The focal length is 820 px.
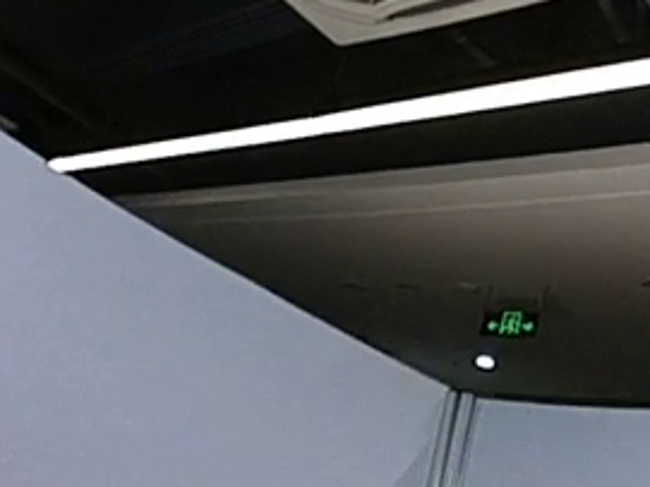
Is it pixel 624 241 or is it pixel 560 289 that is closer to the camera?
pixel 624 241

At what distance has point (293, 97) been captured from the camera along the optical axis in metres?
3.304

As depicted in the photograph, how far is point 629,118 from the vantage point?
2.609 m

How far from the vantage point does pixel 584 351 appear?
4.094 metres

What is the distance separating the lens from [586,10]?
2475 millimetres

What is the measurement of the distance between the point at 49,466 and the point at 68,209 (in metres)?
0.196

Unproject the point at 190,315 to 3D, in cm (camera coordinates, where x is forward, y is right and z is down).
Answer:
(69.8, -11.5, 6.3)

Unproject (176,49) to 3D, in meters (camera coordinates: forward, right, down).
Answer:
(3.378, -0.644, -0.804)

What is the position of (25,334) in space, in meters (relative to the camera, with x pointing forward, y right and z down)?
(0.584, -0.223, 0.072)

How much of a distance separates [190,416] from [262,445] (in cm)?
8.9

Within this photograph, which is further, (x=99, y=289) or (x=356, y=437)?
(x=356, y=437)

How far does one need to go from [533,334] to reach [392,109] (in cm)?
181.2

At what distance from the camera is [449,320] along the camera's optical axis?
4272mm

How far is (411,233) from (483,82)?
4.130ft

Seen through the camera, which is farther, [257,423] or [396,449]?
[396,449]

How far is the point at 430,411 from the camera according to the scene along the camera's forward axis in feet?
3.080

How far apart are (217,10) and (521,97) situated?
4.520ft

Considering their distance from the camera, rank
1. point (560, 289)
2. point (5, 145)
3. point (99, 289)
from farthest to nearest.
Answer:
1. point (560, 289)
2. point (99, 289)
3. point (5, 145)

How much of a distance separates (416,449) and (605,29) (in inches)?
76.03

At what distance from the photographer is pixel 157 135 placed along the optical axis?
11.512 ft

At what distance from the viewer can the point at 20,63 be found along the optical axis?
389.3cm

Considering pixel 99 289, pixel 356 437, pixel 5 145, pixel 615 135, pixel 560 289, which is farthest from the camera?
pixel 560 289

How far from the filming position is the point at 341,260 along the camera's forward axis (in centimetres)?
395.7
